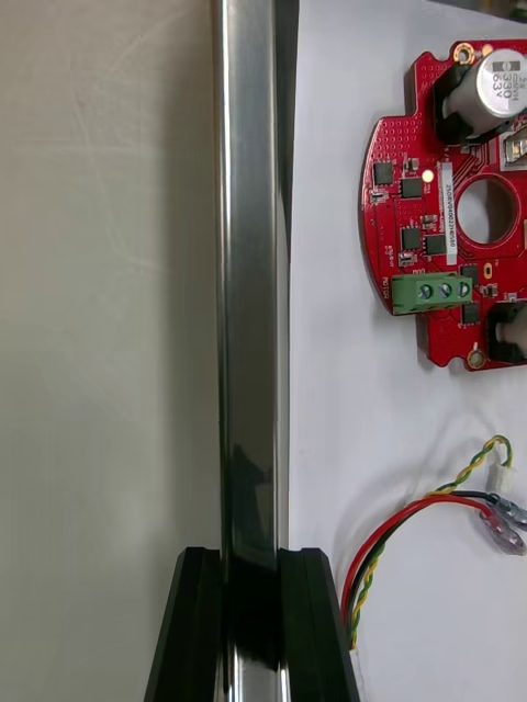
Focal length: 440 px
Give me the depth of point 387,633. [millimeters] Roughly 164 millimeters
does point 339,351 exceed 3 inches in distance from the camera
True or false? True
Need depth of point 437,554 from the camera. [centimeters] Roughly 16.6 centimeters
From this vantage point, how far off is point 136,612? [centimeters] Roughly 14.4 centimeters
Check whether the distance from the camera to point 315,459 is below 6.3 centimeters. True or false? False
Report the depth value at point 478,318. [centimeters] Roughly 15.7 centimeters
